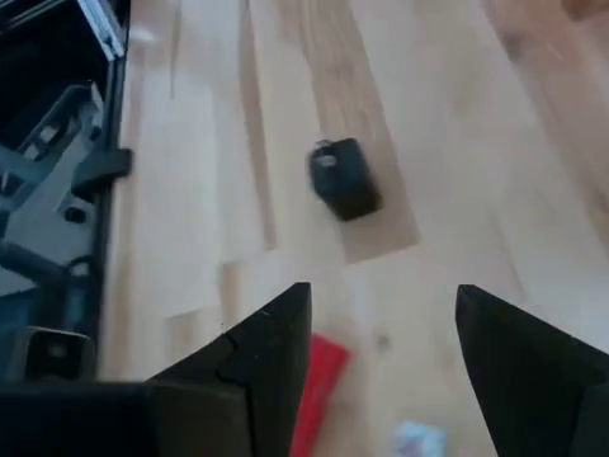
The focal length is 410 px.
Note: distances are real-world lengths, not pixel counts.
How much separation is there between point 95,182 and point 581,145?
0.365 meters

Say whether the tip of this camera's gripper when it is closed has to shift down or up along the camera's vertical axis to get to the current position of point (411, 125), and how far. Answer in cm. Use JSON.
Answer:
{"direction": "up", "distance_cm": 8.8}

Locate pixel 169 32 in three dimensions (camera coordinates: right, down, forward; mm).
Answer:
(-133, -195, 427)

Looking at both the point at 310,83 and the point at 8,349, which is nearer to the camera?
the point at 8,349

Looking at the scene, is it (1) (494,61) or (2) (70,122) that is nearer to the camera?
(1) (494,61)

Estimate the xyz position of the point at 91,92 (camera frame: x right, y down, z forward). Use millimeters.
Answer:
(-219, -142, 453)

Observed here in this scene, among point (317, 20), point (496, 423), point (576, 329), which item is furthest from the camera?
point (317, 20)

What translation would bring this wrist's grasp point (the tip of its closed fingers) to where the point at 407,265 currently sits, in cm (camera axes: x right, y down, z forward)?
(3.8, 0.2, 12.5)

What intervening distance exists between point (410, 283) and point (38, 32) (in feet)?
1.808

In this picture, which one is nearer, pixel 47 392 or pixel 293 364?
pixel 47 392

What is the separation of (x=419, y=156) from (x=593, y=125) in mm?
99

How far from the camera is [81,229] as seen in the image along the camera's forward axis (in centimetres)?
36.0

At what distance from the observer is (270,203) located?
0.954 ft

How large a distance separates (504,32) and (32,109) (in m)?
0.514

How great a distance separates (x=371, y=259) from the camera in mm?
243

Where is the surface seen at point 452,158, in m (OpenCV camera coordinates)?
(0.091, -0.043, 0.246)

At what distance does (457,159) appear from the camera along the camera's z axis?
0.245 m

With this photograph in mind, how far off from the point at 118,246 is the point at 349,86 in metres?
0.214

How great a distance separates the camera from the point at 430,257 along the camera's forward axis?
0.228m

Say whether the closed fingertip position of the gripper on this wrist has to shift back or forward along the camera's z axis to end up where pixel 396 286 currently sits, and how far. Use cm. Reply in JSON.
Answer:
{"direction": "forward", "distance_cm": 12.3}

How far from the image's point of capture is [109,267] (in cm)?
32.9

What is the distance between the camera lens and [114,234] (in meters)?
0.341

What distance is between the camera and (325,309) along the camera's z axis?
0.243m

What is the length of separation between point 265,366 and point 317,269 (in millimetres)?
189

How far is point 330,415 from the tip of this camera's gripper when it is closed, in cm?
13.6

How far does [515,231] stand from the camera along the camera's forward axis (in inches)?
8.42

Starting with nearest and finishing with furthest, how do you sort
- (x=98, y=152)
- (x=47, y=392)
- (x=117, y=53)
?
1. (x=47, y=392)
2. (x=98, y=152)
3. (x=117, y=53)
